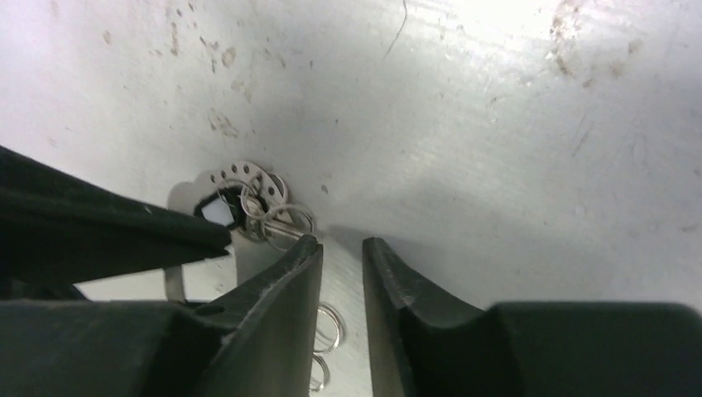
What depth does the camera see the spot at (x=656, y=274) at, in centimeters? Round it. 10 cm
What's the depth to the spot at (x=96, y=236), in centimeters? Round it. 11 cm
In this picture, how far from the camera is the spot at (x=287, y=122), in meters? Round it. 0.16 m
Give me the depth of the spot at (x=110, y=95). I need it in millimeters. 222 mm
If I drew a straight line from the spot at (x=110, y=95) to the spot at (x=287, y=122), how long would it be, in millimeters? 141 mm
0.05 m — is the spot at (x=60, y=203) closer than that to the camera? no
